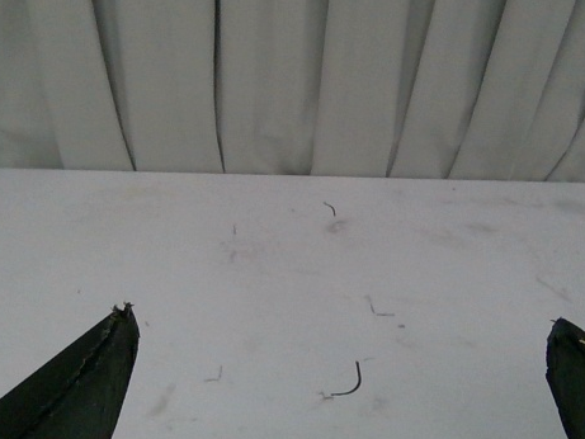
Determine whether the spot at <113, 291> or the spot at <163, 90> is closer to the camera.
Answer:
The nearer one is the spot at <113, 291>.
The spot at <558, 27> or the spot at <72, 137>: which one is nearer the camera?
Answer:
The spot at <558, 27> is closer.
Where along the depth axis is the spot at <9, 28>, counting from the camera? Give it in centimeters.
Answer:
Roughly 56.4 cm.
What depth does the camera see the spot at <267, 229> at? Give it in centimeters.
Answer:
That's 59.1 cm.
